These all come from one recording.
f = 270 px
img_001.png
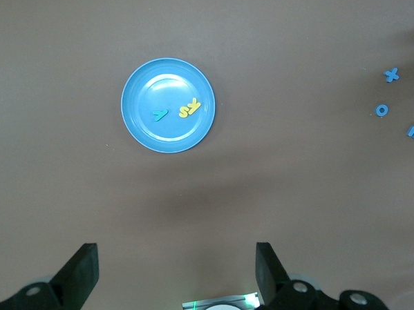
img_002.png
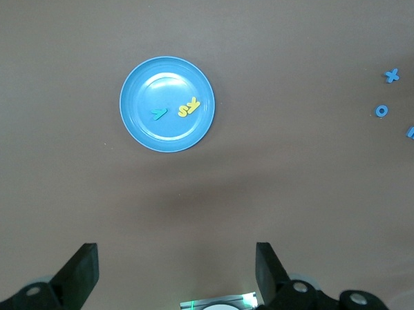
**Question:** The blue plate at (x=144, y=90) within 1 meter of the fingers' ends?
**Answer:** Yes

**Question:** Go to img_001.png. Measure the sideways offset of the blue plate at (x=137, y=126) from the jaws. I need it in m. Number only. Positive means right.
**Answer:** -0.115

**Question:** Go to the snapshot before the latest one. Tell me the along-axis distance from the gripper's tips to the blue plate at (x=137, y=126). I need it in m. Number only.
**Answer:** 0.423

